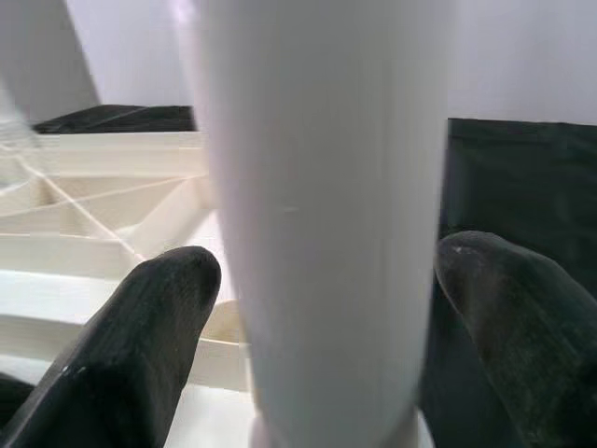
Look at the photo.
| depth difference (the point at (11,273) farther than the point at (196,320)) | 17.2 centimetres |
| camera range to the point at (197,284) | 8.2 centimetres |
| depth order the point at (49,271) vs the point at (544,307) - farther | The point at (49,271) |
